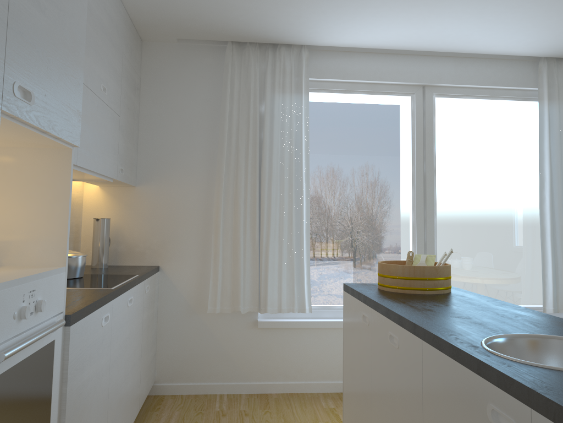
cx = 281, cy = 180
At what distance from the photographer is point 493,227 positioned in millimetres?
4084

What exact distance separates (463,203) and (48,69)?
3.47 meters

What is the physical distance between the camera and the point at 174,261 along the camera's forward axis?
3728 mm

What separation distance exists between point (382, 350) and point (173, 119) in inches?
98.2

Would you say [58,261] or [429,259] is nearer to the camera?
[58,261]

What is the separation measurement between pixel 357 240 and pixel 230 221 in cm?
106

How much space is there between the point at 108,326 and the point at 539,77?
385 centimetres

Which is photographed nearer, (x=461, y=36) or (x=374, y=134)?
(x=461, y=36)

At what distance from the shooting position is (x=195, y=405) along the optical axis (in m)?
3.43

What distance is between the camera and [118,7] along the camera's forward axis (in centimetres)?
309

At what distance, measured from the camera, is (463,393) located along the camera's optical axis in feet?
4.32

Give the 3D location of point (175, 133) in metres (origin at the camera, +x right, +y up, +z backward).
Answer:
(-0.83, 0.37, -3.81)

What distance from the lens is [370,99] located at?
4079mm

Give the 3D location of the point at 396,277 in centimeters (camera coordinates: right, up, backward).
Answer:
(58, -49, -246)

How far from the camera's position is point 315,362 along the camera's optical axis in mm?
3761

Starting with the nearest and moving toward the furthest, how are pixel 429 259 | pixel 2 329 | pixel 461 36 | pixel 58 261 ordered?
1. pixel 2 329
2. pixel 58 261
3. pixel 429 259
4. pixel 461 36

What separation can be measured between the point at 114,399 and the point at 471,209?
3057mm

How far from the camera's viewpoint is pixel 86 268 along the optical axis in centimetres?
342

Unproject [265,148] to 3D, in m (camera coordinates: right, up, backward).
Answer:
(-0.12, 0.25, -3.77)

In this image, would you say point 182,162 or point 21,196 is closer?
point 21,196

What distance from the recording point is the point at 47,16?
4.77ft

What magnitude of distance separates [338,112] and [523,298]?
2182mm

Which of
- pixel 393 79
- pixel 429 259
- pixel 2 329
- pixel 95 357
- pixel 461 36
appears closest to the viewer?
pixel 2 329
